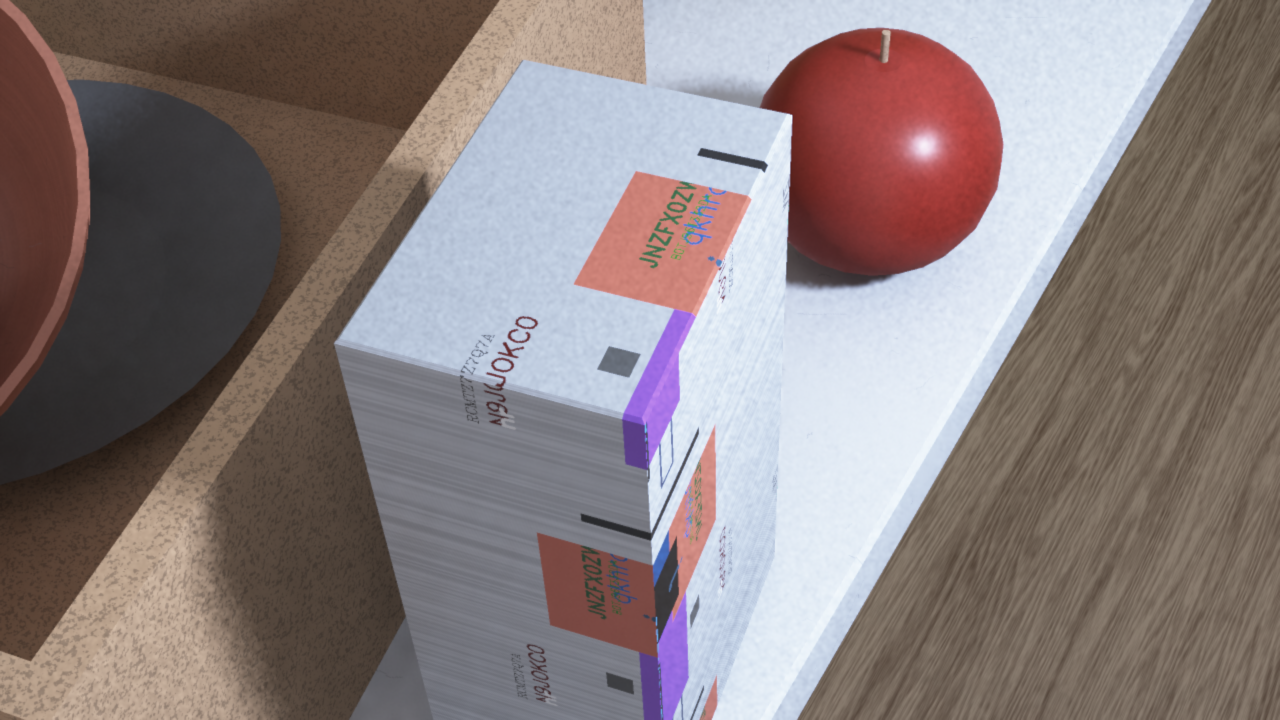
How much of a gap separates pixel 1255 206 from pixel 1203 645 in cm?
61.8

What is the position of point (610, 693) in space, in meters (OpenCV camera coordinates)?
(-0.006, 0.073, 0.359)

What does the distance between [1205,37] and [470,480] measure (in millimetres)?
1996

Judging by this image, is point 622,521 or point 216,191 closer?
point 622,521

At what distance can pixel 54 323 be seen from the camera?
1.327 ft

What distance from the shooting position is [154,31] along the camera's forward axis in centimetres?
59.1

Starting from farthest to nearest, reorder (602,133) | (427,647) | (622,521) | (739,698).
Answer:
(739,698), (427,647), (602,133), (622,521)

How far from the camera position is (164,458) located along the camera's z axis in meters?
0.484

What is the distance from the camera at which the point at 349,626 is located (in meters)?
0.412

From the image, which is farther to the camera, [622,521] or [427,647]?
[427,647]

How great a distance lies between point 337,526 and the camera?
1.282 feet

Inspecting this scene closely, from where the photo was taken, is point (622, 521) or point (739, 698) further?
point (739, 698)

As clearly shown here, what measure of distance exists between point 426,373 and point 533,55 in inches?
6.48

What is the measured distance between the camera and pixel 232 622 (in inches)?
13.83

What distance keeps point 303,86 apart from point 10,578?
0.690 ft

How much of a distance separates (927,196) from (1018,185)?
0.087 m

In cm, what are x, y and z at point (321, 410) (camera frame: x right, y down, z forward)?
(-7.2, 1.1, 36.7)

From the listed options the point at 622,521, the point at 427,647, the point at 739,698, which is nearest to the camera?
the point at 622,521

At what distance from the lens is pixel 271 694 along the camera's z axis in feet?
1.242

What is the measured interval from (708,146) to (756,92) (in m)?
0.268

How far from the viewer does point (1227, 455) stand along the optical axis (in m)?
1.654

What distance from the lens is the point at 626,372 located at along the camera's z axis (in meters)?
0.291

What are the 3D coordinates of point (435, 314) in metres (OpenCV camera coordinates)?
(-0.038, -0.008, 0.302)
